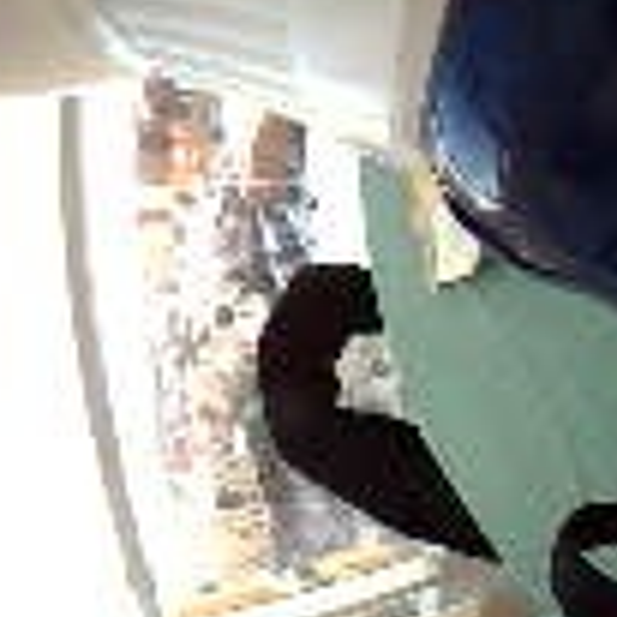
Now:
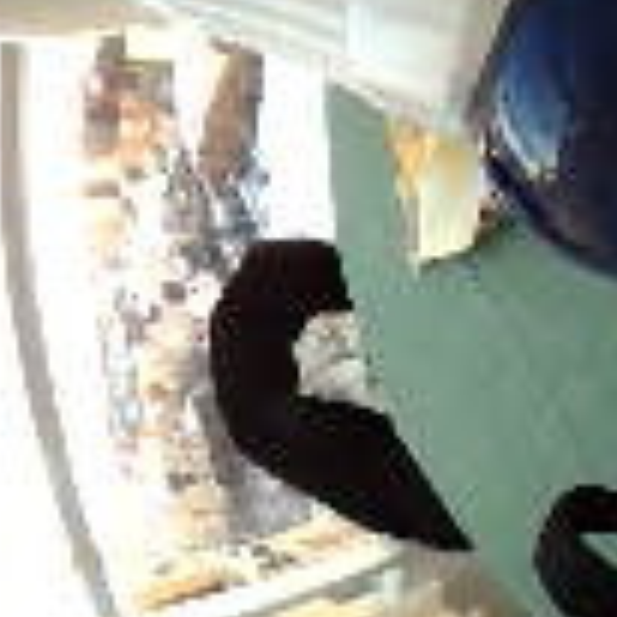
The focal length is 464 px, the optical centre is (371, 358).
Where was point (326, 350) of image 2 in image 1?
[363, 367]
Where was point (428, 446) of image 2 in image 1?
[455, 457]
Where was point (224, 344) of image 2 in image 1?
[271, 360]
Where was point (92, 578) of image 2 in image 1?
[142, 592]
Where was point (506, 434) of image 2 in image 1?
[516, 439]
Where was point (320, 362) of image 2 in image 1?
[358, 378]
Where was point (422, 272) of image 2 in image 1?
[439, 294]
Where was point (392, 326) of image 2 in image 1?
[417, 344]
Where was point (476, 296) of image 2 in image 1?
[488, 316]
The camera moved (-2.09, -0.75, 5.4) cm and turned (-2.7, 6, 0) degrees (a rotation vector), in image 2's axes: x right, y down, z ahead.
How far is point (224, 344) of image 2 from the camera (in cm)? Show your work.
Same point in image 1: (271, 360)
Lens distortion: small
Corrected for the turn = (271, 360) rotated by (2.7, -6, 0) degrees = (219, 338)
Disparity in y = 338 - 344 = -6 px, too small to triangulate
Depth ≈ 80.0 cm
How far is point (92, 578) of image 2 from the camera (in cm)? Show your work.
Same point in image 1: (142, 592)
Lens distortion: too large to triangulate
Depth ≈ 122.3 cm
